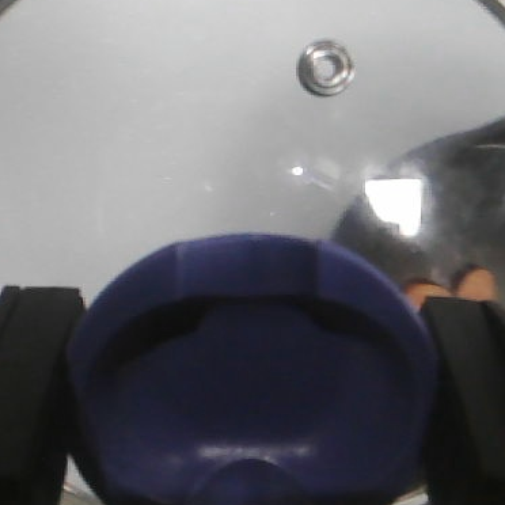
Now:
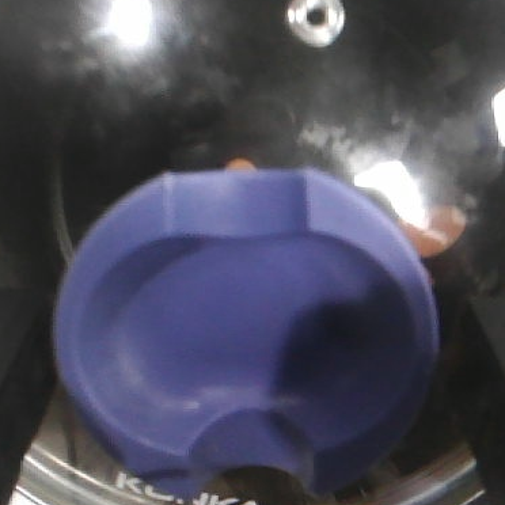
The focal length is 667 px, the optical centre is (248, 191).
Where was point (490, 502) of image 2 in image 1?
on the gripper
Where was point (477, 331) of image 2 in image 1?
on the gripper
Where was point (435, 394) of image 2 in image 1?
on the gripper
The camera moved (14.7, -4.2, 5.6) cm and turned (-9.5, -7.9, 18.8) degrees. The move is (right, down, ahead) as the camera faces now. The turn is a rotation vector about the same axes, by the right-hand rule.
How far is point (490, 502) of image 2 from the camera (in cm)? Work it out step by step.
Same point in image 1: it moves with the camera, so can't triangulate
Estimated depth ≈ 9.2 cm
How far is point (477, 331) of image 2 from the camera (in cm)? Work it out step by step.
Same point in image 1: it moves with the camera, so can't triangulate
Estimated depth ≈ 10.0 cm
